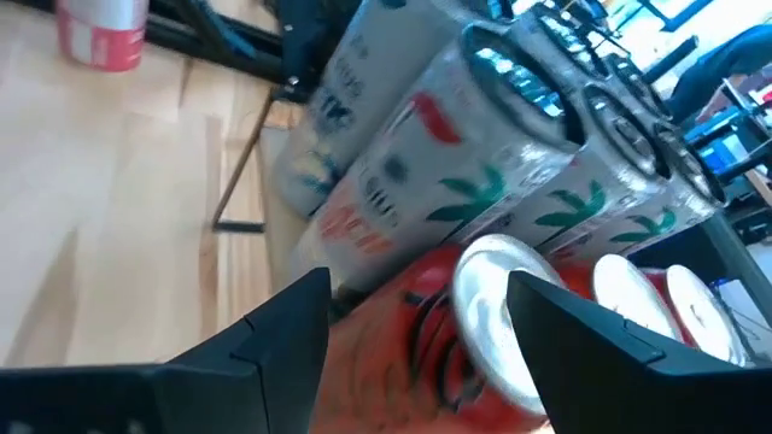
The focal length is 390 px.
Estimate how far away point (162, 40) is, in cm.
42.9
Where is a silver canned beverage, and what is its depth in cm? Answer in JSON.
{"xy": [480, 136], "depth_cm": 11.1}
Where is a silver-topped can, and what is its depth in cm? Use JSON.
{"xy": [615, 176], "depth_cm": 15.1}
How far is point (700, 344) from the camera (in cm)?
17.6
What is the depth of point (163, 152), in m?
0.375
